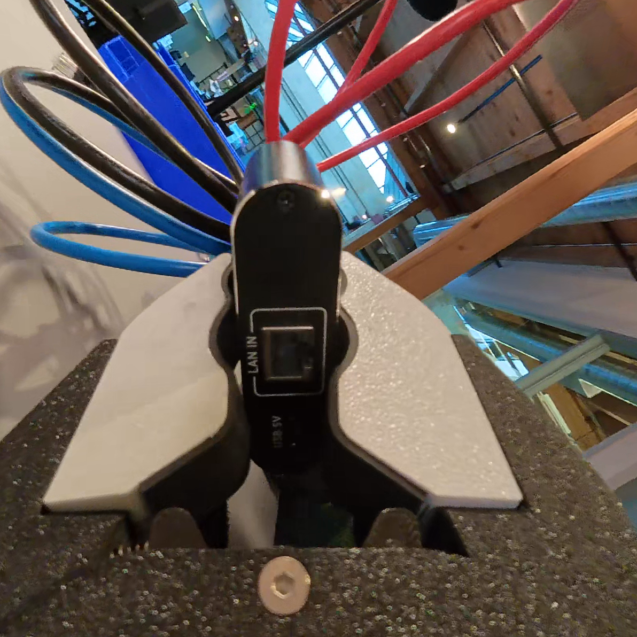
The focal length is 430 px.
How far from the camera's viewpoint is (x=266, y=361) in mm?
100

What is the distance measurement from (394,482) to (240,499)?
0.710ft

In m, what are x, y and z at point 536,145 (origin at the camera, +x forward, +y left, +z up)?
(3.847, -1.892, 1.531)

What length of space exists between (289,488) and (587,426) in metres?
5.595

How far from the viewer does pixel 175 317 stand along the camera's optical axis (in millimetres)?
96

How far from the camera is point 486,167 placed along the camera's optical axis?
193.05 inches

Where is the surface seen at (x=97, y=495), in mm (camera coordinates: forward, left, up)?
(62, 33, -26)

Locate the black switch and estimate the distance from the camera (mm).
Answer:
[287, 240], 86 mm

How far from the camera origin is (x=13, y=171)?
0.224 metres

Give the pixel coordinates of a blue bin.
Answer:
(172,111)

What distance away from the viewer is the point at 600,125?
295.7cm

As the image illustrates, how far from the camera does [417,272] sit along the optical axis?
1898 millimetres

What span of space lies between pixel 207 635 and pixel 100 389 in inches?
1.86

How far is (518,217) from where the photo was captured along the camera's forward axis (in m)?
1.867

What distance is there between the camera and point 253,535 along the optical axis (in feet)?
0.821
